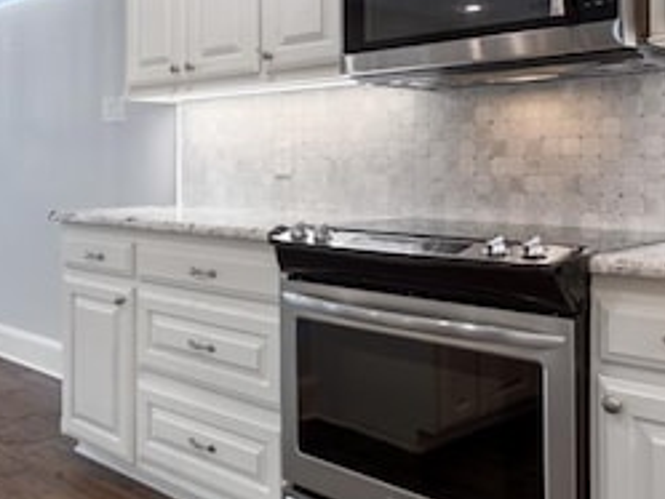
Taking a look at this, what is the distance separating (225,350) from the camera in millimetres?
2570

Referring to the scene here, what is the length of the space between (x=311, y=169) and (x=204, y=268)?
0.66 metres

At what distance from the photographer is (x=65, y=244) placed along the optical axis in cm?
307

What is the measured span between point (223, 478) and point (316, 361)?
23.5 inches

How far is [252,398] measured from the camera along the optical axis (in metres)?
2.52

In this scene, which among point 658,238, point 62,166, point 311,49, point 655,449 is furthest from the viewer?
point 62,166

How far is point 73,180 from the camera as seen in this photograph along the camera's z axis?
13.2 ft

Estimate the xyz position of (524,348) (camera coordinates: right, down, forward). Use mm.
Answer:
(376, 194, 1903)

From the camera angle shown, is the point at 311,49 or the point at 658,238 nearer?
the point at 658,238

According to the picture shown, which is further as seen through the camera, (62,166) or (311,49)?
(62,166)

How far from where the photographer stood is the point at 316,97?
9.92ft

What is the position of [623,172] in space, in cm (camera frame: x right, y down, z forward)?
(74, -22, 242)

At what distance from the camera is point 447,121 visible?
272 cm

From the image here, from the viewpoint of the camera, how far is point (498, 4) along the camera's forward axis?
7.01 feet

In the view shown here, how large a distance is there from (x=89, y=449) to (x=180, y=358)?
71 centimetres

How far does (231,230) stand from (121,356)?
736 millimetres

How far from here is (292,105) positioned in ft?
10.2

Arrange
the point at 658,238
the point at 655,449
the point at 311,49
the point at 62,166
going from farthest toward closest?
the point at 62,166, the point at 311,49, the point at 658,238, the point at 655,449

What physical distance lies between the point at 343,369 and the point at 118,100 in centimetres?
202

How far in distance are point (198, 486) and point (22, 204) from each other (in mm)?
2269

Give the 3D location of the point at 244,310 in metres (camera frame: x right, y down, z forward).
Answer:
(-0.27, 0.18, 2.52)

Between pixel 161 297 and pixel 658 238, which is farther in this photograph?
pixel 161 297

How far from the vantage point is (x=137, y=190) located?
3.68m
